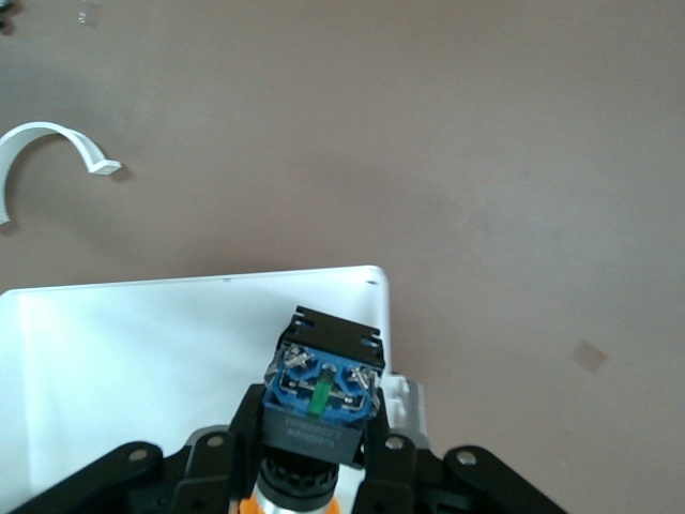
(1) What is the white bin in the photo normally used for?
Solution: Holding or storing items.
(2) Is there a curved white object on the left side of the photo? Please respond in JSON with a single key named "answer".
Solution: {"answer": "yes"}
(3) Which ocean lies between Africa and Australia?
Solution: The Indian Ocean lies between Africa and Australia.
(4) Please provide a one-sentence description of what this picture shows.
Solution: A black gripper holds a blue and black electrical component with a green part above a white plastic bin, which rests on a plain brownish surface near a curved white object.
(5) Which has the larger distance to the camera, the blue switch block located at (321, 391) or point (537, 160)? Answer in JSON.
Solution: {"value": "point (537, 160)"}
